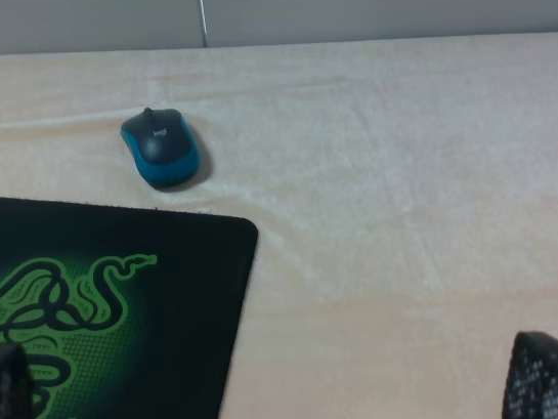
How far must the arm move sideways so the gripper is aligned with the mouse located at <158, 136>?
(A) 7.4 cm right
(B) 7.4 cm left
(B) 7.4 cm left

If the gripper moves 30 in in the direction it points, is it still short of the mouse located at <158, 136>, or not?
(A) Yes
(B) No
(B) No

